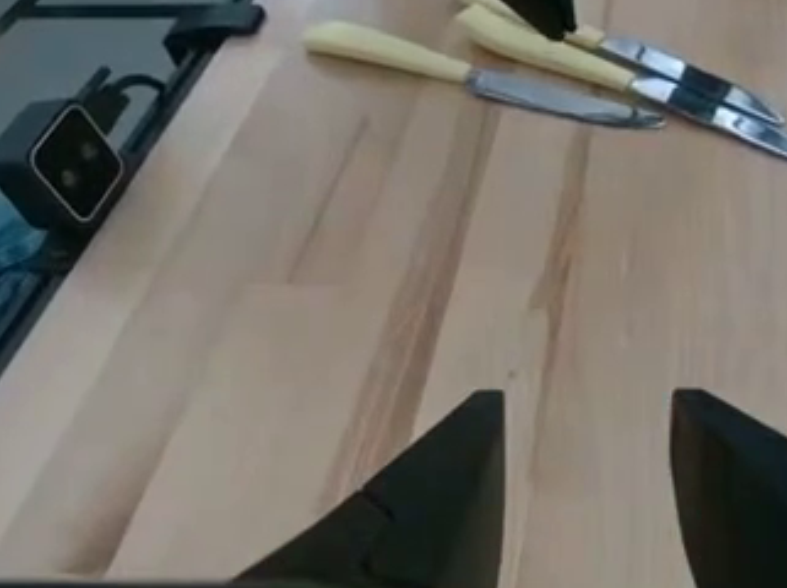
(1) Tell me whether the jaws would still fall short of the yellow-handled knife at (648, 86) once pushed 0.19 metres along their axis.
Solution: Yes
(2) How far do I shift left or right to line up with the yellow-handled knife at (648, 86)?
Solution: 0.057 metres to the right
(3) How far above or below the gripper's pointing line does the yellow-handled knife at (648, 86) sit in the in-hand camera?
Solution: 0.009 metres up
